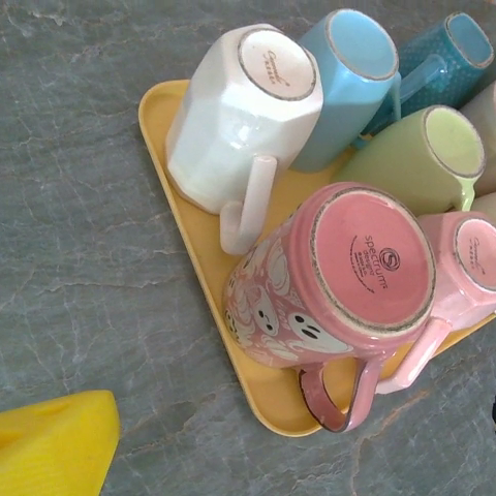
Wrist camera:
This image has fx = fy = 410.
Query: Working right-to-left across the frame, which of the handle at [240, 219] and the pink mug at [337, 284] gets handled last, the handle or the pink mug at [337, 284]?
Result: the handle
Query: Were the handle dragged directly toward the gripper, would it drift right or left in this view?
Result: right
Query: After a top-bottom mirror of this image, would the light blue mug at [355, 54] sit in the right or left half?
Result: right
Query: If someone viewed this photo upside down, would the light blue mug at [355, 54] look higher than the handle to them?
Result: no
